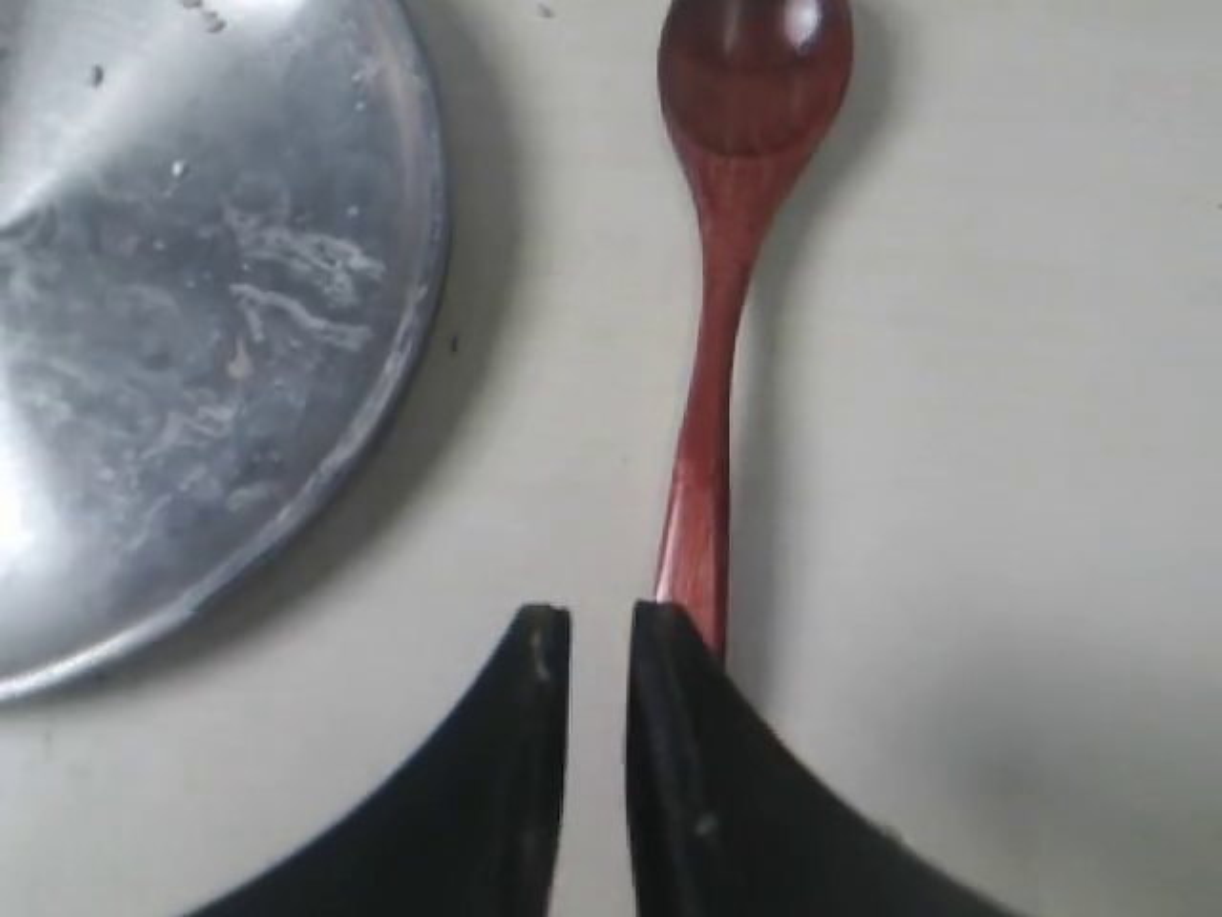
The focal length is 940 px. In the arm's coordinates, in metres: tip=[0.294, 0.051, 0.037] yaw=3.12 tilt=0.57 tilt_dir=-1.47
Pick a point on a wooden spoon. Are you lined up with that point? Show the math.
Wooden spoon: at (753, 71)
Spot straight below the gripper: (622, 653)
Offset right in the image ~ 0.026 m
Offset up in the image ~ 0.120 m
Image right, in the arm's axes = (cos(yaw), sin(yaw)) = (cos(3.12), sin(3.12)) = (-1.000, 0.022)
Image up, in the arm's axes = (-sin(yaw), cos(yaw)) = (-0.022, -1.000)
Move = offset right * image right + offset up * image up = 0.026 * (-1.000, 0.022) + 0.120 * (-0.022, -1.000) = (-0.029, -0.119) m
Target = tip + move = (0.294, 0.051) + (-0.029, -0.119) = (0.265, -0.068) m
Distance to move = sqrt((-0.029)**2 + (-0.119)**2) = 0.122 m
Lined up (within 0.02 m)? 0.122 >= 0.02, so no
